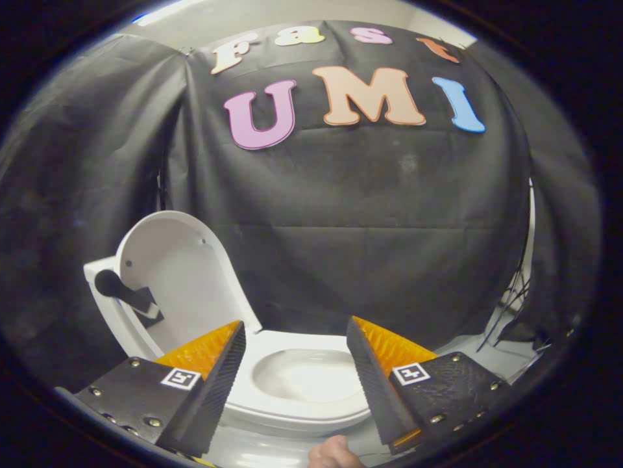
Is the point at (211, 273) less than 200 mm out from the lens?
no
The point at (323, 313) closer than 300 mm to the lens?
no
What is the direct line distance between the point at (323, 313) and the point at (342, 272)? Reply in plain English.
I'd say 197 mm.
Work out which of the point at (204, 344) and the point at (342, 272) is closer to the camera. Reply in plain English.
Closer: the point at (204, 344)
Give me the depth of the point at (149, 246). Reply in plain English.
Around 311 mm.
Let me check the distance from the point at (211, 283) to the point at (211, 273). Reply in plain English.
Close to 27 mm.
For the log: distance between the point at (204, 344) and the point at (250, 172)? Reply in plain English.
Estimated: 720 mm.
